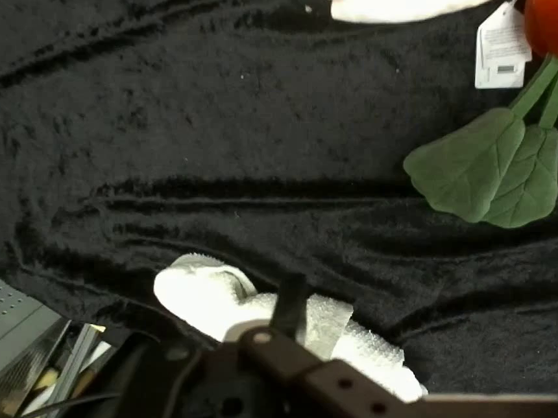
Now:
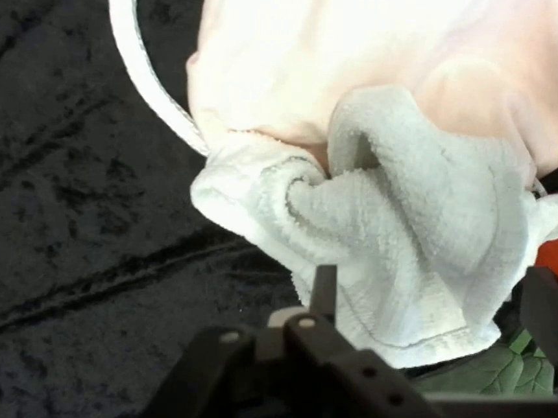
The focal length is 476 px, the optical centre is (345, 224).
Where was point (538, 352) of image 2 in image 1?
[543, 126]
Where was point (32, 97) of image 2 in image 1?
out of view
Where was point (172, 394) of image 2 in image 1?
on the gripper
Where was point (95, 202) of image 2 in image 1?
out of view
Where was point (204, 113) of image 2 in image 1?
out of view
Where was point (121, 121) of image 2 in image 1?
out of view
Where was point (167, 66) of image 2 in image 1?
out of view
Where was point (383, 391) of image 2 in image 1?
on the gripper
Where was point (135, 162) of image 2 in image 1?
out of view
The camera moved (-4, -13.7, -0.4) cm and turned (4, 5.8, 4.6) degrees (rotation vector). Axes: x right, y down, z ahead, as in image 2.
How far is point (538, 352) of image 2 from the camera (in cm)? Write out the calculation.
In image 1: (543, 126)
Lens distortion: small
Corrected for the turn = (543, 126) rotated by (-4, -5.8, -4.6) degrees = (480, 150)
Shift in y = 150 - 352 = -202 px
Pixels from centre = 150 - 224 = -74 px
Depth = (focal length * move down - pixels from centre * move ahead) / shift = (476 * (-13.7) - (-74) * (-0.4)) / (-202) = (-6521.2 - 29.6) / (-202) = -6550.8 / (-202) = 32.4 cm
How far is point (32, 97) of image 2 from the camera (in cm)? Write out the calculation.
In image 1: out of view, so can't triangulate
Depth by eye ≈ 28.8 cm
